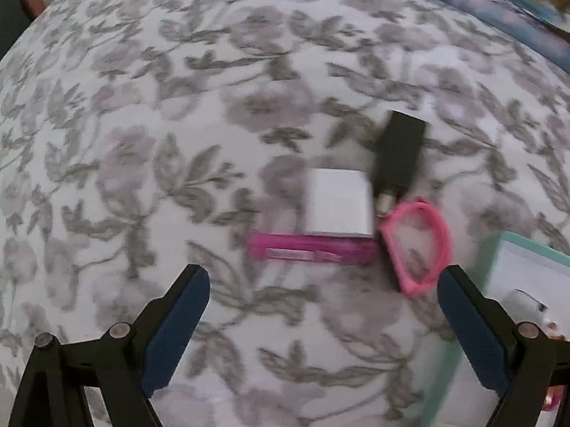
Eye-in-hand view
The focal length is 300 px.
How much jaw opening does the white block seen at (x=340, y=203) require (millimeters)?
44 millimeters.

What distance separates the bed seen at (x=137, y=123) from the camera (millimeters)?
230 millimeters.

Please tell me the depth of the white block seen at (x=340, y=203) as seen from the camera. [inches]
7.4 inches.

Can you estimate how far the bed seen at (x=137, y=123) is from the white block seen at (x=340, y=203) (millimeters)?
194 millimeters.

